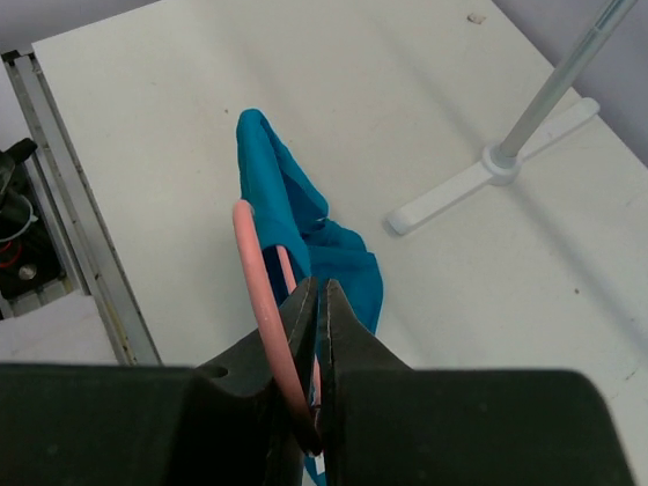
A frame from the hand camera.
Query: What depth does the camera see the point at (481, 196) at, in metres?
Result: The point at (481, 196) sits about 0.613 m away.
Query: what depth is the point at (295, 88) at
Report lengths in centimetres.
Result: Somewhere near 67.5 cm.
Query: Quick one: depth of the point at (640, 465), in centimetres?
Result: 48.9 cm.
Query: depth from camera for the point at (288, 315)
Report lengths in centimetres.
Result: Around 10.8 cm.
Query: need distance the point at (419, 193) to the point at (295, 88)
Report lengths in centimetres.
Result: approx 24.6 cm
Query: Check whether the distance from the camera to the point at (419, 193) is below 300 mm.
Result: no
